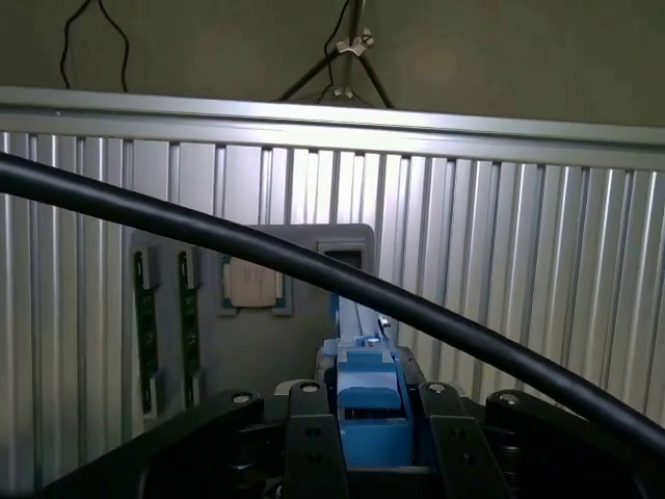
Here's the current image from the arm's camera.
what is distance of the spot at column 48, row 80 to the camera around 45.4 in
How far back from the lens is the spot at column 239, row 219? around 13.8 in
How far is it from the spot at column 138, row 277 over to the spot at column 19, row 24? around 51.3 in
